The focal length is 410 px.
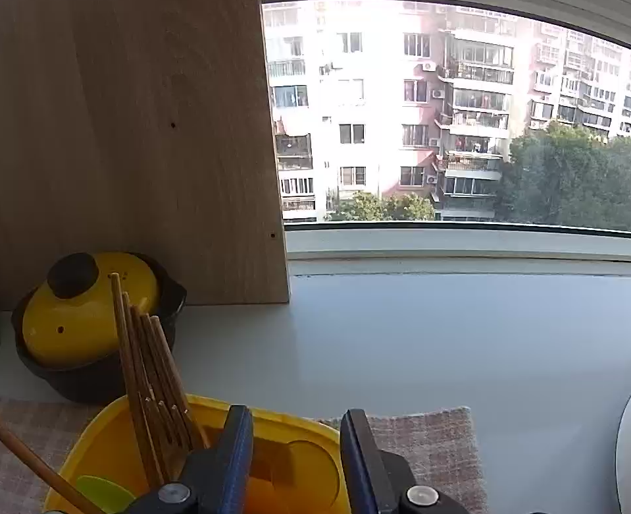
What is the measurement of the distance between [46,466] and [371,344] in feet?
1.060

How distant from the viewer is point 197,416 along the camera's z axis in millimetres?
180

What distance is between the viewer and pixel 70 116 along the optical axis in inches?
12.98

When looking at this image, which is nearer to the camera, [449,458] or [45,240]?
[449,458]

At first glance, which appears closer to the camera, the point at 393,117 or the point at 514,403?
the point at 514,403

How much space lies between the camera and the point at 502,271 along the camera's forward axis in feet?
1.582

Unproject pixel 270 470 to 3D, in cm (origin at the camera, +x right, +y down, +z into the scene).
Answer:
(-2.4, 11.6, 19.9)

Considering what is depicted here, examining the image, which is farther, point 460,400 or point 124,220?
point 124,220

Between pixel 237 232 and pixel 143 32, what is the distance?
218 millimetres

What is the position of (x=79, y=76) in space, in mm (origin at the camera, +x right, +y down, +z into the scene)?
(-216, -179, 310)

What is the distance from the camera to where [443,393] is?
34.2 centimetres

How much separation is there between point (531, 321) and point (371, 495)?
408 millimetres

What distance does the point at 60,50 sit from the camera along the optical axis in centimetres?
29.3

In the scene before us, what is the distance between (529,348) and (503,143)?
24.5 cm

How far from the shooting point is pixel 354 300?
0.450 metres

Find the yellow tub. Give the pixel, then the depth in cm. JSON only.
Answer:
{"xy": [76, 473], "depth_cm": 14.8}

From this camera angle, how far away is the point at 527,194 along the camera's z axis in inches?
19.19

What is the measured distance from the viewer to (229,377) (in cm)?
36.6
